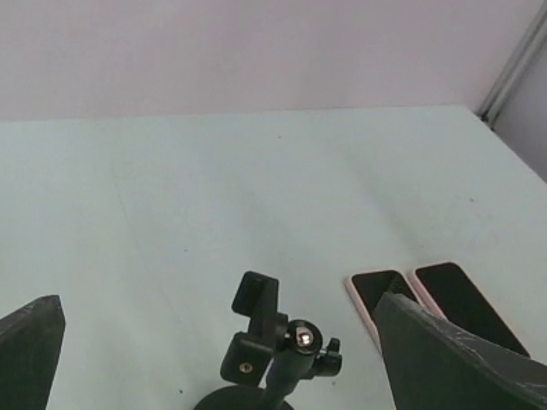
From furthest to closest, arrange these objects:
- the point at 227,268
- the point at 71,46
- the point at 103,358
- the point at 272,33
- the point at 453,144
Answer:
1. the point at 453,144
2. the point at 272,33
3. the point at 71,46
4. the point at 227,268
5. the point at 103,358

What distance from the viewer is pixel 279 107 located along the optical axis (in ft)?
2.805

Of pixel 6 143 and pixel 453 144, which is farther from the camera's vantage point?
pixel 453 144

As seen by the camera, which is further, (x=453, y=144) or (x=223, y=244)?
(x=453, y=144)

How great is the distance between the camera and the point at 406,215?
0.746 meters

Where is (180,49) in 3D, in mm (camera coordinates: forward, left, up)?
(717, 123, 205)

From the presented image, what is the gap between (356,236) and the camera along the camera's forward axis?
690 mm

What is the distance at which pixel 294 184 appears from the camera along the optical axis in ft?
2.414

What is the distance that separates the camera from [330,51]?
82.3cm

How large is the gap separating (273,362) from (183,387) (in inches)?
6.25

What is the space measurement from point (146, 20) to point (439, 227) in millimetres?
466

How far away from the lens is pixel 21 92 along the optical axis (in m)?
0.665

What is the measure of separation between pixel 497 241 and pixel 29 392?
2.379ft

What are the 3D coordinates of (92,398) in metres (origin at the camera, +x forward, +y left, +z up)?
(0.448, 0.157, -0.167)

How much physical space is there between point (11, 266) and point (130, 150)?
23.7cm

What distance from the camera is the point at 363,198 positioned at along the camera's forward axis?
0.749m

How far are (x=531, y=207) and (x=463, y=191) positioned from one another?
107mm

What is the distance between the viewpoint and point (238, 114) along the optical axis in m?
0.826

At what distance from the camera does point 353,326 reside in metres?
0.581

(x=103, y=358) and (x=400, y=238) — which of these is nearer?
(x=103, y=358)

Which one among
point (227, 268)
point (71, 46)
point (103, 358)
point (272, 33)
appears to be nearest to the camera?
point (103, 358)

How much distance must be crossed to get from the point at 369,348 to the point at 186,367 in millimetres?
193

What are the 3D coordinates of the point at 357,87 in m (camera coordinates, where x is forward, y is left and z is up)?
(0.895, -0.134, 0.187)
